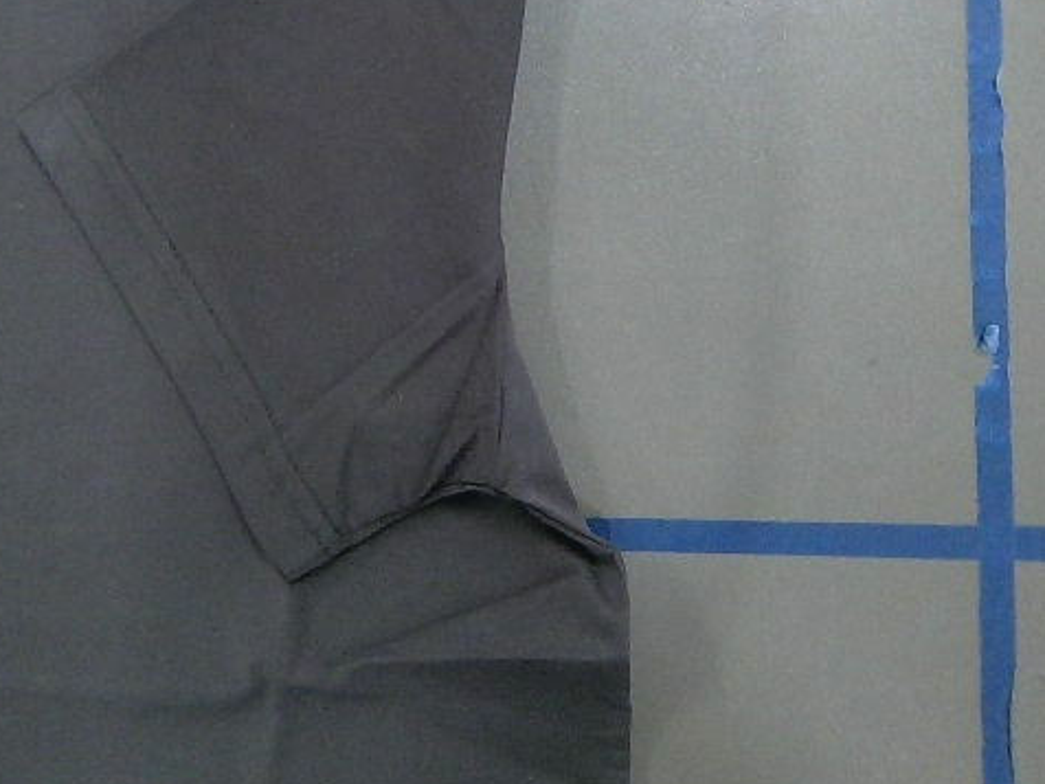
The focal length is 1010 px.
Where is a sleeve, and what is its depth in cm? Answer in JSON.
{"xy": [275, 170], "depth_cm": 32.5}
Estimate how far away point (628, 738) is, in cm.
29.9
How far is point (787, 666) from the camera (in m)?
0.30
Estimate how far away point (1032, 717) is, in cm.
29.0
